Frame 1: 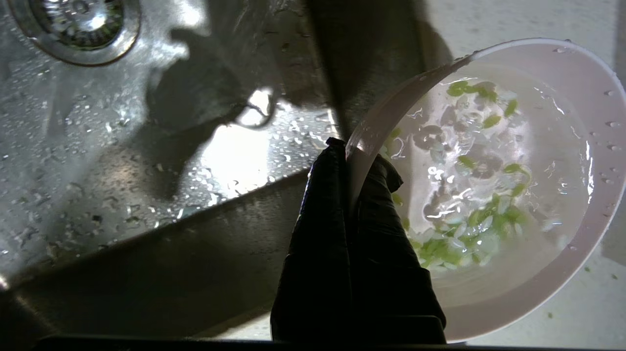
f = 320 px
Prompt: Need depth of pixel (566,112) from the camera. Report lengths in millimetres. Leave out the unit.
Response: 158

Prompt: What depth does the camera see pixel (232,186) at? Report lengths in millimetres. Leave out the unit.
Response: 426

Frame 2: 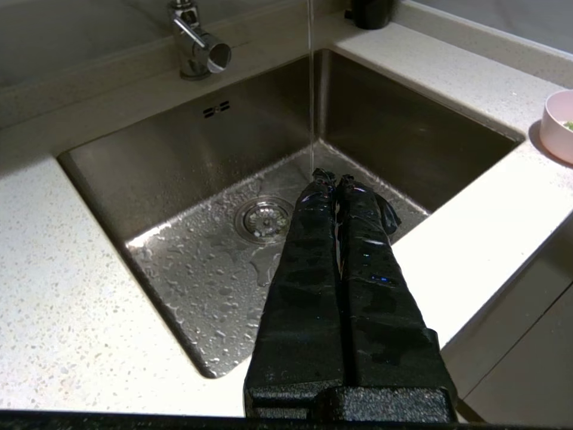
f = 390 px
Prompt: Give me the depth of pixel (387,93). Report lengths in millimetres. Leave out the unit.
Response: 649

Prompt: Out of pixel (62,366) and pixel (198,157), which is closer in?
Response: pixel (62,366)

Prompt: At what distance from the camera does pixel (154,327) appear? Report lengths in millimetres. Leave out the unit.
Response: 338

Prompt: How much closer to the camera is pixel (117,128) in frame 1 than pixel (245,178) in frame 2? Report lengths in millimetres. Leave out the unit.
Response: 395

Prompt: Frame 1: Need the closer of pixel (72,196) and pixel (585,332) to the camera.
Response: pixel (72,196)

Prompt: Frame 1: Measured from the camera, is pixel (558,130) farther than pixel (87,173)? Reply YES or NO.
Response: NO.

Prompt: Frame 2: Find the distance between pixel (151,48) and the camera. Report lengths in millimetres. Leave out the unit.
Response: 621

